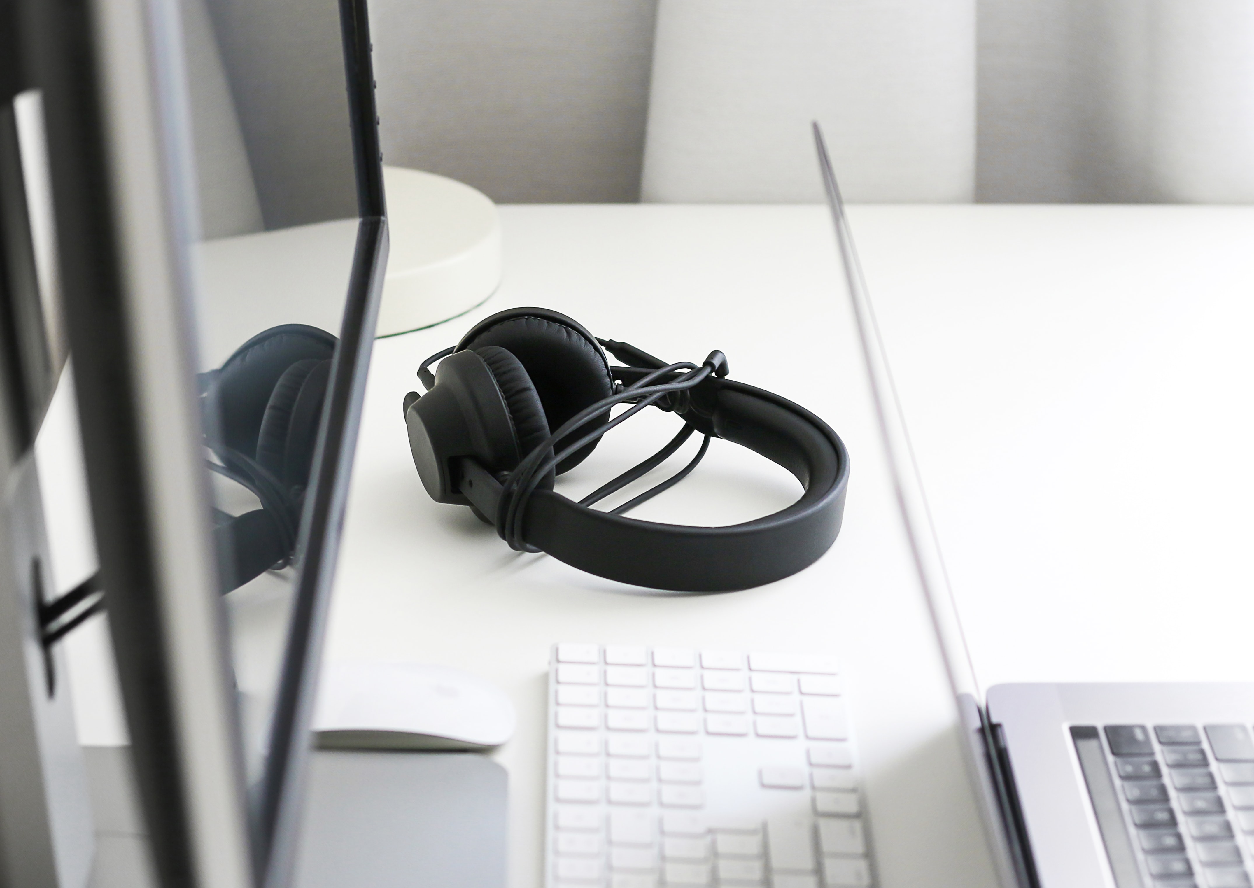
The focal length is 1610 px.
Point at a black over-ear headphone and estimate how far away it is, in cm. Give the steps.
Location: (559, 422)
Edge pixels: (409, 395), (838, 519)
Size in the image = √((838 − 409)² + (519 − 395)²) = 447 px
Physical size ≈ 19.1 cm
Depth = focal length × physical size ÷ size in the image = 1610 × 19.1 ÷ 447 = 68.8 cm
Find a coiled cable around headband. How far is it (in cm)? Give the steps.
Location: (581, 419)
Edge pixels: (495, 522), (726, 361)
Size in the image = √((726 − 495)² + (522 − 361)²) = 282 px
Physical size ≈ 11.8 cm
Depth = focal length × physical size ÷ size in the image = 1610 × 11.8 ÷ 282 = 67.4 cm
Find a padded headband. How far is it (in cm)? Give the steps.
Location: (702, 544)
Edge pixels: (481, 511), (845, 473)
Size in the image = √((845 − 481)² + (511 − 473)²) = 366 px
Physical size ≈ 15.2 cm
Depth = focal length × physical size ÷ size in the image = 1610 × 15.2 ÷ 366 = 66.9 cm
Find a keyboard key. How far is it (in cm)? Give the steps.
Location: (793, 662)
Edge pixels: (749, 661), (835, 665)
Size in the image = √((835 − 749)² + (665 − 661)²) = 86 px
Physical size ≈ 3.4 cm
Depth = focal length × physical size ÷ size in the image = 1610 × 3.4 ÷ 86 = 63.7 cm
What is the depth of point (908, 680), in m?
0.631
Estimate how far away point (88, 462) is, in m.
0.346
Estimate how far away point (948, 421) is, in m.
0.812
